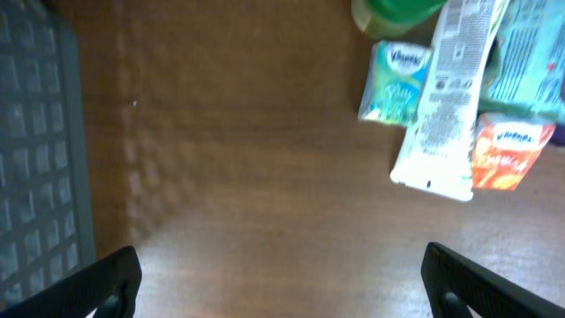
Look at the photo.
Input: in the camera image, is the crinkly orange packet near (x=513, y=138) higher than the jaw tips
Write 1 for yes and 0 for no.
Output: 1.
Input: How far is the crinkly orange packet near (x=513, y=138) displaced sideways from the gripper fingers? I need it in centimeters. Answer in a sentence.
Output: For the fingers to line up with the crinkly orange packet near (x=513, y=138), the hand should shift 20.4 cm to the right.
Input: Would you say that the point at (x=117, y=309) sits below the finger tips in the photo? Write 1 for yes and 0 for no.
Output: 1.
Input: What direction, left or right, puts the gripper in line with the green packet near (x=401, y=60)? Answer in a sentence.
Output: Relative to the end effector, the green packet near (x=401, y=60) falls on the right.
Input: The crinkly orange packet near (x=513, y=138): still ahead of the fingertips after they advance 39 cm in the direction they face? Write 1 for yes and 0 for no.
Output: 0
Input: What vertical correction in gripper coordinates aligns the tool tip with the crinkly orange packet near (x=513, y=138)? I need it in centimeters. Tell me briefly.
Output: You'd move 2.1 cm down.
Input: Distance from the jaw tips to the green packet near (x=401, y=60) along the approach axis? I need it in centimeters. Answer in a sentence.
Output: In the gripper's forward direction, the gap from the tips to the green packet near (x=401, y=60) measures 20.4 cm.
